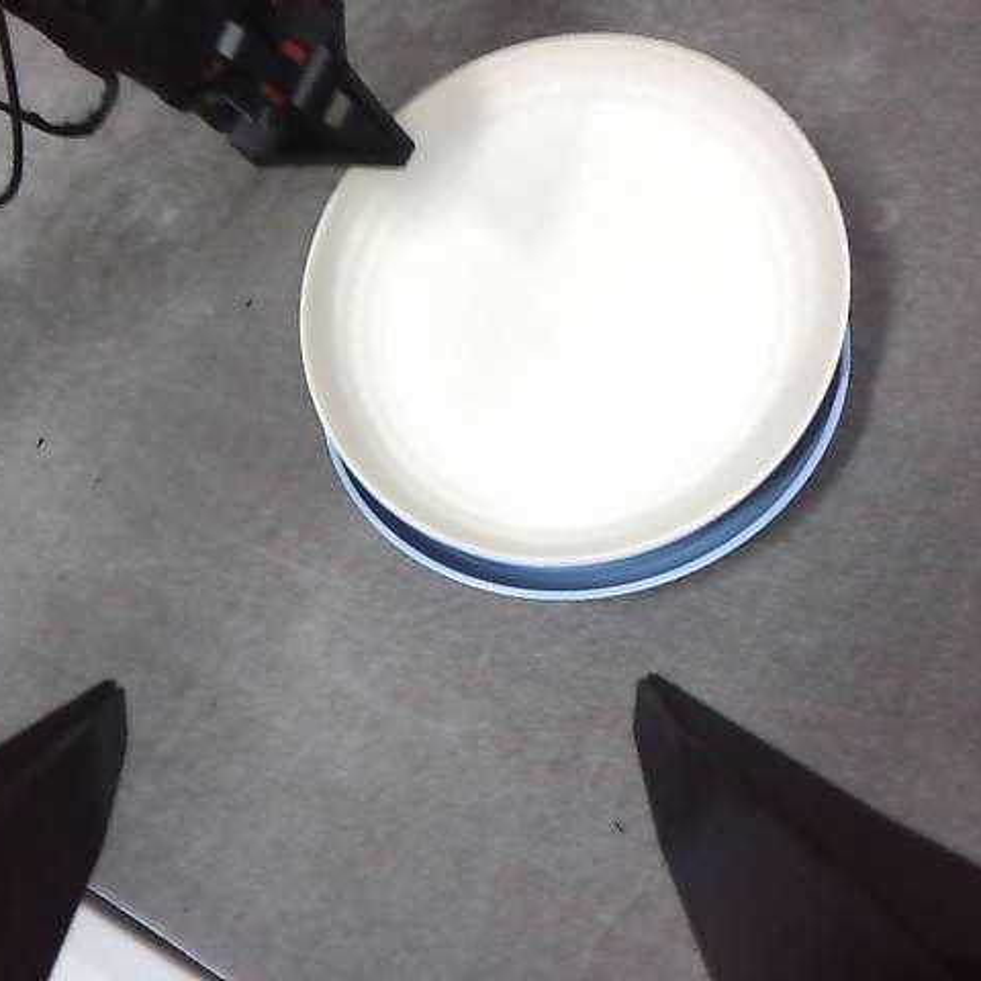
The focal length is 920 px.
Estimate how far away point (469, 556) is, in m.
0.344
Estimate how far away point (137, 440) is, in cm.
42.9
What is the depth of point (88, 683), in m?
0.388
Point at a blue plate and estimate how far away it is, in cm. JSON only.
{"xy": [620, 577], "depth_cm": 32.7}
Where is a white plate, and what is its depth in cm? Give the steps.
Pixel: (575, 317)
Edges: (397, 512), (757, 91)
Apparent size = √((757 − 397)² + (512 − 91)²) = 554 px
Physical size ≈ 20.6 cm
Distance from the camera = focal length × physical size ÷ apparent size = 920 × 20.6 ÷ 554 = 34.2 cm
